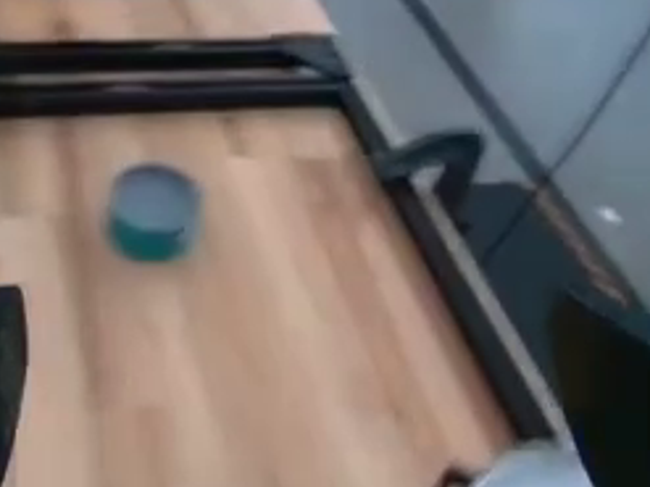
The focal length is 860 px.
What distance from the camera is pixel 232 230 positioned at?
61.6 centimetres

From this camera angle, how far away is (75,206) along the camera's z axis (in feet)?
1.943

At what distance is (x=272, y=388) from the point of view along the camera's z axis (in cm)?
53.5

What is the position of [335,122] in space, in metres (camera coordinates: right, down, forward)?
(0.007, -0.104, 0.731)

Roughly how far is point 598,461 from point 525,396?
47.3 centimetres

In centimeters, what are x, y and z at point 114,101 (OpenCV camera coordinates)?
(-16.9, -11.3, 66.5)

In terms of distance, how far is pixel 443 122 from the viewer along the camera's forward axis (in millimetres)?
2288

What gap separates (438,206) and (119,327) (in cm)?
27.0

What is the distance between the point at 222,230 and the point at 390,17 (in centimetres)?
211.9

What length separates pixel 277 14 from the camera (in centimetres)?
82.1

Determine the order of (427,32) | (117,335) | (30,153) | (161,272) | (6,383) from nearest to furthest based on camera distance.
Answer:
(6,383) → (117,335) → (161,272) → (30,153) → (427,32)

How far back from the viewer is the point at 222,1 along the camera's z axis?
820mm

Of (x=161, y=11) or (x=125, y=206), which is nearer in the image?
(x=125, y=206)

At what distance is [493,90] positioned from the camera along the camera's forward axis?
244.4cm

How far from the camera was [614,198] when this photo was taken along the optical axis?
2.210 meters

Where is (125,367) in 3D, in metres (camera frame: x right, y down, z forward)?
(-0.122, 0.074, 0.516)

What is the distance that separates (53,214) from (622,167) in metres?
1.989

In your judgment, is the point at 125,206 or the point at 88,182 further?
the point at 88,182

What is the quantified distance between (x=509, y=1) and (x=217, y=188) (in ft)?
7.903

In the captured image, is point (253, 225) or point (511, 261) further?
point (511, 261)

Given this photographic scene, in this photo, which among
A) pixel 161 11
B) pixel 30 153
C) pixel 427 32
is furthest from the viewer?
pixel 427 32

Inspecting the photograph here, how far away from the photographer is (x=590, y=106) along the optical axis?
8.182ft
